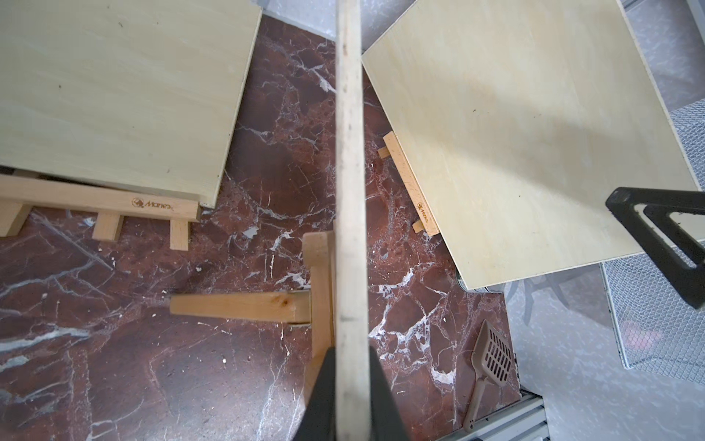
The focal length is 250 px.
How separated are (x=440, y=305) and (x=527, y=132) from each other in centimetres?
32.0

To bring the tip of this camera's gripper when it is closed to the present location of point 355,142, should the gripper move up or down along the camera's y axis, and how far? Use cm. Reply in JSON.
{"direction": "up", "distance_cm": 7.3}

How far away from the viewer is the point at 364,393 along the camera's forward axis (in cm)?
6.5

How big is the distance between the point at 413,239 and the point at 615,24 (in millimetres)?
374

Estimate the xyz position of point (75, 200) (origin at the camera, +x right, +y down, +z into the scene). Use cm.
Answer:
(-27.2, -1.8, 24.3)

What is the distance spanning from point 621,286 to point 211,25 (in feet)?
2.327

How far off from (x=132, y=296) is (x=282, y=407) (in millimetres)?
229

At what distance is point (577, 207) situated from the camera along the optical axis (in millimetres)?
352

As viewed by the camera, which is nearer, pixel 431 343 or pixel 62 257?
pixel 62 257

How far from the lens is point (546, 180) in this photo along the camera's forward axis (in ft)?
1.187

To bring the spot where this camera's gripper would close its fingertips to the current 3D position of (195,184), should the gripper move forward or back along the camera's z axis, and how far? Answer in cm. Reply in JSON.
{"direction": "forward", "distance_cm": 20.7}

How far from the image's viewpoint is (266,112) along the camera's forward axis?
40.7cm

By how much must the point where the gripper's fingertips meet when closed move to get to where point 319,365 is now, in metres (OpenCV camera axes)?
(-0.014, 0.010, 0.013)

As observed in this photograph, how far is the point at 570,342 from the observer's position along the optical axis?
52.7cm

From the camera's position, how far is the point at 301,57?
45.9cm

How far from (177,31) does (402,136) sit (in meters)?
0.357

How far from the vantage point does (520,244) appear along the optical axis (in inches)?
15.77

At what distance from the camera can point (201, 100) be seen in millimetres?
319

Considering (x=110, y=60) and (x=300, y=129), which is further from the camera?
(x=300, y=129)

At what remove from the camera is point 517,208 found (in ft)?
1.279

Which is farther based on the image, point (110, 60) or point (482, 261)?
point (482, 261)

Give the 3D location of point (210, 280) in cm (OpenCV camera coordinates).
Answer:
(-18.5, 7.5, 32.7)

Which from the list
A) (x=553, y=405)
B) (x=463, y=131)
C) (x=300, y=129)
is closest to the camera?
(x=463, y=131)

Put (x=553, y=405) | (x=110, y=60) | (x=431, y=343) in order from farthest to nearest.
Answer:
1. (x=553, y=405)
2. (x=431, y=343)
3. (x=110, y=60)

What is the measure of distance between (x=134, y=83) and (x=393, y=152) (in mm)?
372

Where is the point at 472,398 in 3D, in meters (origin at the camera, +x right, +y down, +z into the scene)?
(0.238, 0.326, 0.481)

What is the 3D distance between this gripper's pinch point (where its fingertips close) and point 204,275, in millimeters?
299
